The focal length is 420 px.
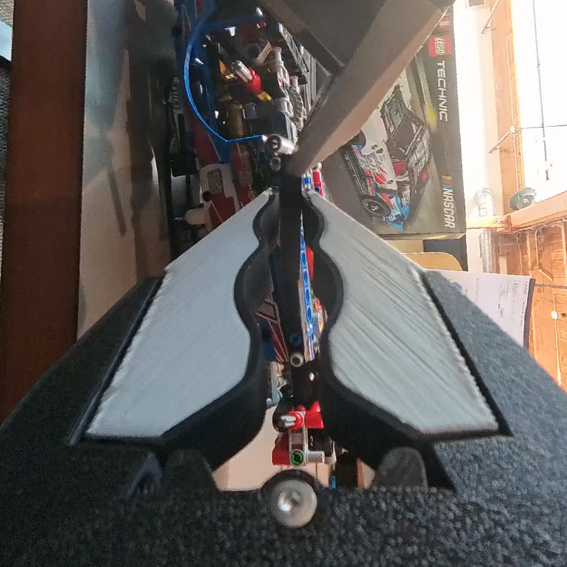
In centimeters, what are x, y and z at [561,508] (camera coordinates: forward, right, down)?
(5.8, 3.7, 2.9)

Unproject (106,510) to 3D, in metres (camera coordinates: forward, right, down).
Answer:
(0.055, -0.021, 0.027)

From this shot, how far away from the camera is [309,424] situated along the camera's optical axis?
0.206 m

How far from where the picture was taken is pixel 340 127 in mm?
124

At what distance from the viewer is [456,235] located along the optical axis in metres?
0.718

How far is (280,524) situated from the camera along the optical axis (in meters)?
0.054

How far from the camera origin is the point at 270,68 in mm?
189

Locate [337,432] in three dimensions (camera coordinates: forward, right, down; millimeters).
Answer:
(79, 10, 26)

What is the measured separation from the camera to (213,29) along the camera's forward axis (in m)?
0.174

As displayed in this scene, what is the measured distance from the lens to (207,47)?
0.183 metres

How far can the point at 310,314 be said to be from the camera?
0.619ft

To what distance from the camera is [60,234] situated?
0.484 ft
